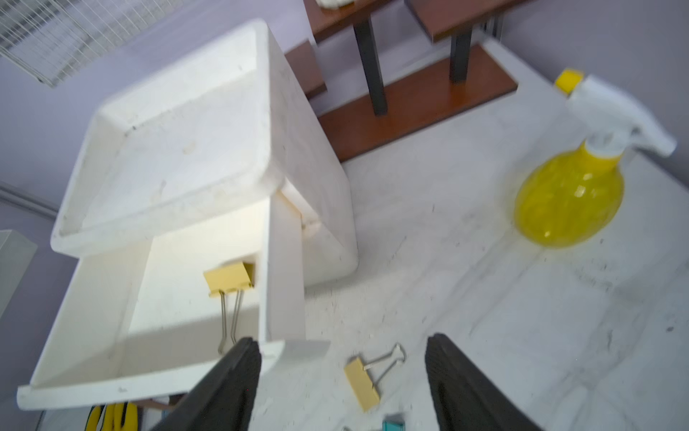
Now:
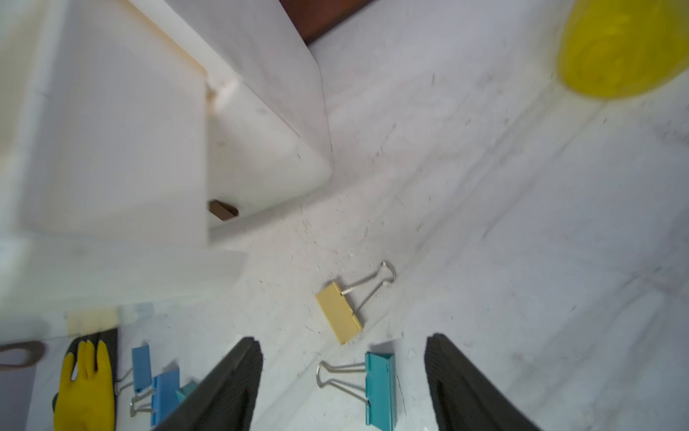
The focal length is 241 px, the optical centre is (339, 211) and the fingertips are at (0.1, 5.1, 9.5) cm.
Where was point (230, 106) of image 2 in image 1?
[313, 236]
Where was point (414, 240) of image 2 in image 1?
[420, 330]
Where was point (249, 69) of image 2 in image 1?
[324, 210]
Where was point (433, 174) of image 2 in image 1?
[434, 279]
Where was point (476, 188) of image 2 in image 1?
[464, 295]
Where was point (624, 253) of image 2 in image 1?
[561, 356]
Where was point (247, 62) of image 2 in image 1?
[322, 206]
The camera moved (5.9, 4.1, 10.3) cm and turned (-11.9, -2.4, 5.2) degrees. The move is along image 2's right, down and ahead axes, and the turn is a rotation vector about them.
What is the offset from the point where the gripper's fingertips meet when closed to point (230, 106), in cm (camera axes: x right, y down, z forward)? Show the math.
In image 1: (313, 236)
Lens distortion: small
With the camera's turn undone = (313, 236) rotated by (11.9, 2.4, -5.2) degrees = (323, 188)
Disparity in x = 323 - 230 = 93 px
Pixels from centre = 323 - 339 = -16 px
Depth = (focal length · move right - pixels from centre · move ahead) / disparity = (241 · 5.9 - (-16) · 10.3) / 93 = (1421.9 - (-164.8)) / 93 = 1586.7 / 93 = 17.1 cm
Right of the camera ≈ -7.7 cm
Down from the camera ≈ -6.9 cm
From the fingertips = (right, down, depth) - fingertips = (-7.7, -6.9, 17.1) - (0.1, 5.1, 9.5) = (-7.8, -12.0, 7.6) cm
If I closed now, would that point be between the fingertips? no
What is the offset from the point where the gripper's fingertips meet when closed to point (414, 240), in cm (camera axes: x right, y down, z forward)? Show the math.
In image 1: (420, 330)
Lens distortion: small, but non-square pixels can throw off triangulation
Estimated depth ≈ 24.0 cm
Right of the camera = (x - centre x) · depth / focal length = (414 - 339) · 24.0 / 241 = 7.5 cm
Down from the camera = (y - centre y) · depth / focal length = (240 - 211) · 24.0 / 241 = 2.9 cm
From the fingertips = (right, down, depth) - fingertips = (7.5, 2.9, 24.0) - (0.1, 5.1, 9.5) = (7.4, -2.2, 14.5) cm
If I closed now, would that point be between the fingertips? no
